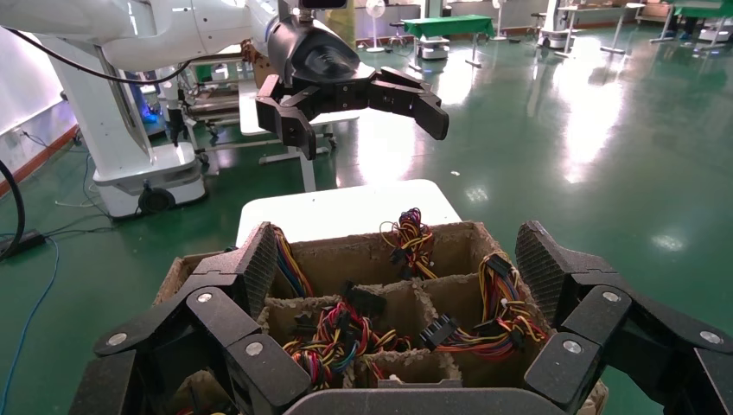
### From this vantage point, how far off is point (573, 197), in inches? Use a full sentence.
The z-distance from the camera to point (573, 197) is 101.1 in.

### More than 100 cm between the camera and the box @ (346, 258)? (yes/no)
no

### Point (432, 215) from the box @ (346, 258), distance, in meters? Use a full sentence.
distance from point (432, 215) to the box @ (346, 258) is roughly 0.555 m

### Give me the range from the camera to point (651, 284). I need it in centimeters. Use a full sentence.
The camera is separated from point (651, 284) by 186.9 cm.

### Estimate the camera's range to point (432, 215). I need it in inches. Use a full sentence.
From the lens, point (432, 215) is about 40.1 in away.

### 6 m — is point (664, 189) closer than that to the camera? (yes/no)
yes

